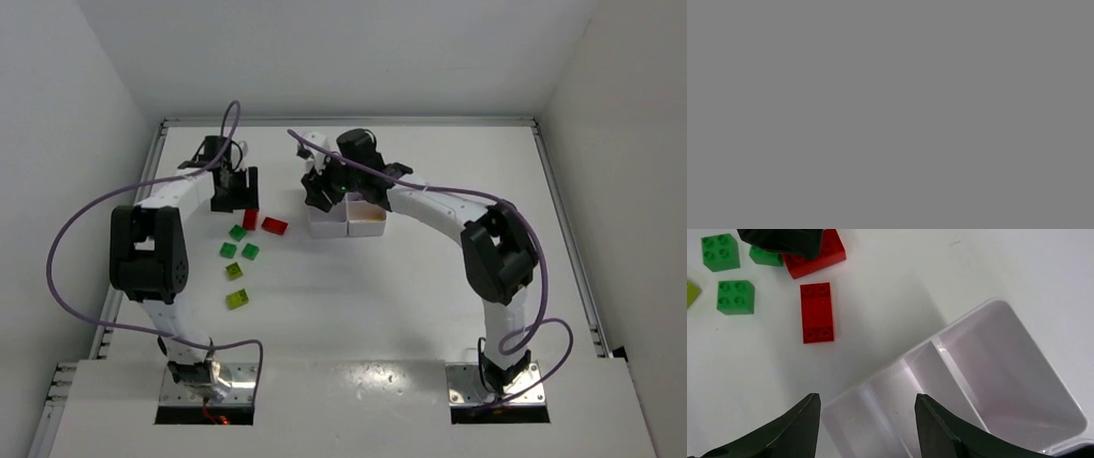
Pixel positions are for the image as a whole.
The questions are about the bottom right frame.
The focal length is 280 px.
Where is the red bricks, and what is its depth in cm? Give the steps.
Position in the image: (816, 311)
Endpoints: (815, 283), (818, 341)
Size in the image = √((818 − 815)² + (341 − 283)²) = 58 px
Actual size ≈ 6.2 cm
Distance from the camera = focal length × actual size ÷ size in the image = 280 × 6.2 ÷ 58 = 29.9 cm
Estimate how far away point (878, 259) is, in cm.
31.6
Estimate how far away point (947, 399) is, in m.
0.23
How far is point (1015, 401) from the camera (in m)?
0.22
